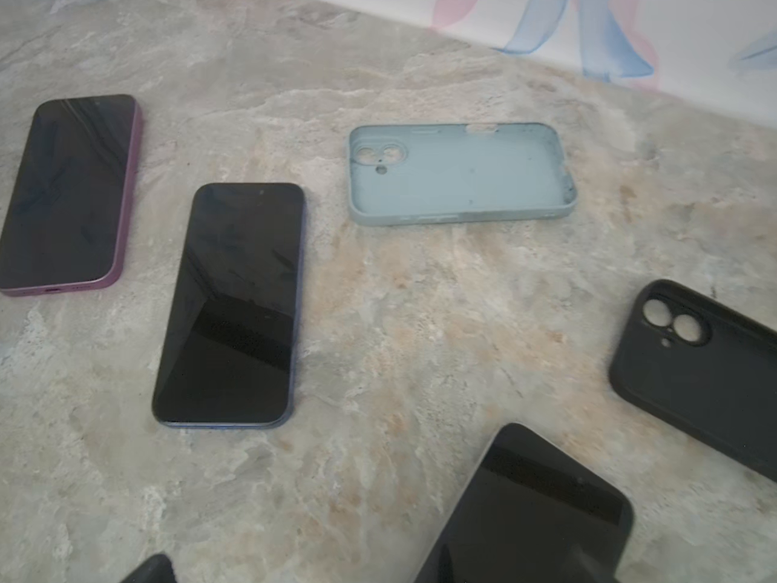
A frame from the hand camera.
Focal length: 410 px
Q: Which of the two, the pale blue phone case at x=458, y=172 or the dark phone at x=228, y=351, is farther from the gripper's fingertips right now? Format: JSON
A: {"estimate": "pale blue phone case"}
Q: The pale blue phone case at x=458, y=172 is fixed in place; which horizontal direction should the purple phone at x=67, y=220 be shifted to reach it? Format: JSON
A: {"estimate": "right"}
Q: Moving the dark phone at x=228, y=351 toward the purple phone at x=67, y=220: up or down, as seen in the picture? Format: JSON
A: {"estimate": "up"}
